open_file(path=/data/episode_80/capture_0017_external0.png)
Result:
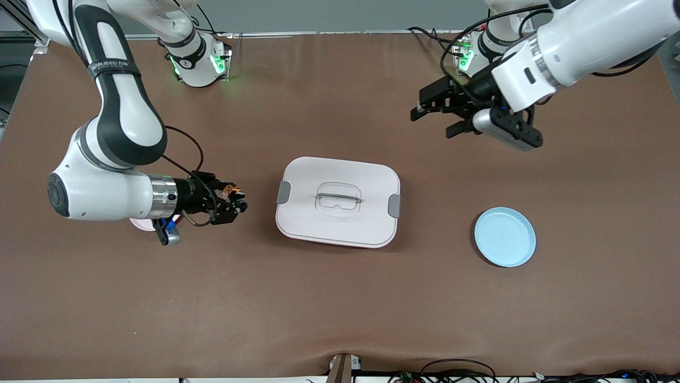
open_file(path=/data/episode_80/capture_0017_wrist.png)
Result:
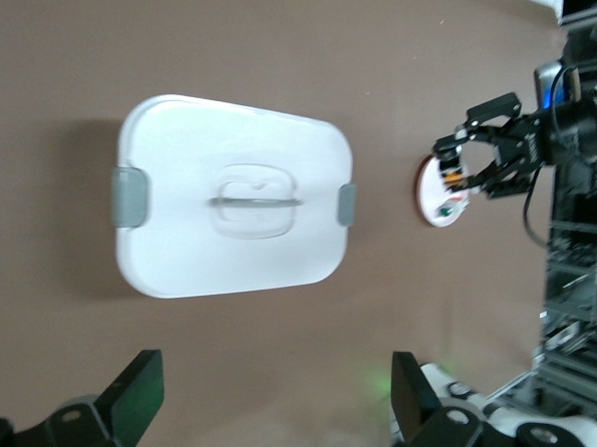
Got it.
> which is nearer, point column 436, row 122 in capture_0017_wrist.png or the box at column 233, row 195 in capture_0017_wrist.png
box at column 233, row 195 in capture_0017_wrist.png
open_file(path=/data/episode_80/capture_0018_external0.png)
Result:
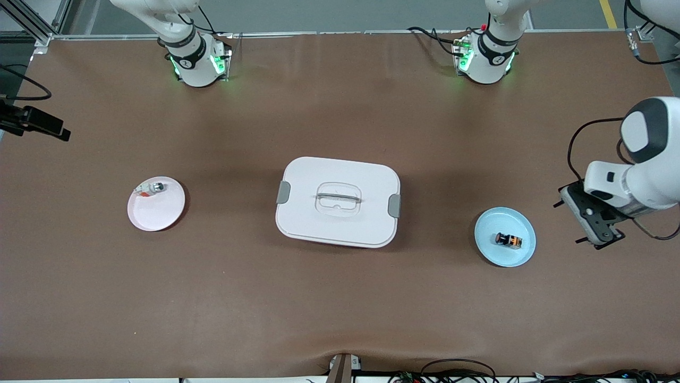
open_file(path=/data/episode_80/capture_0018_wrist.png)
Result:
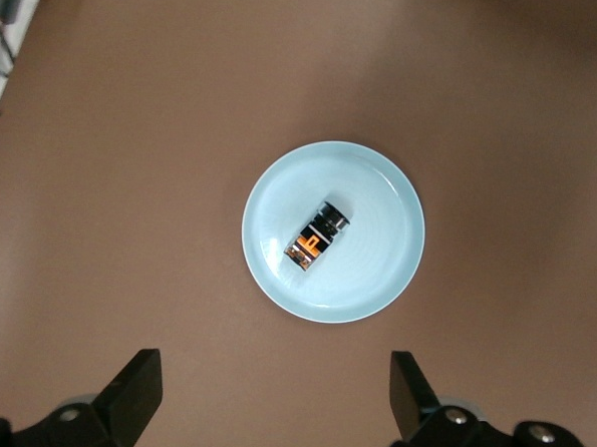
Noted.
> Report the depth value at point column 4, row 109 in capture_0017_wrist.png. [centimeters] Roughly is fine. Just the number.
47
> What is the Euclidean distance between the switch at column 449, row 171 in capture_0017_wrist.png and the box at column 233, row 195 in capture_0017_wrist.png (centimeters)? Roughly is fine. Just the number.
31
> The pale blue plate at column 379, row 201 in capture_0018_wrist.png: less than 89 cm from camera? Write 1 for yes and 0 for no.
1
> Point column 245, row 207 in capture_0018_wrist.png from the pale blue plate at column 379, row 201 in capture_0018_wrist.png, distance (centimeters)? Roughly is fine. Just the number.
14
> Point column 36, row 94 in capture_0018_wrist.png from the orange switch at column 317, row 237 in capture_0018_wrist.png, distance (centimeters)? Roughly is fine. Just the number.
33
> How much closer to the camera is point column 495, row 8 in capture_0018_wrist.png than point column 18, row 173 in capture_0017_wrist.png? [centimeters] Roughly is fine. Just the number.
10
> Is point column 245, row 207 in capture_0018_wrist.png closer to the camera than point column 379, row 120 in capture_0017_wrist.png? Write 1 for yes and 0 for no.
1
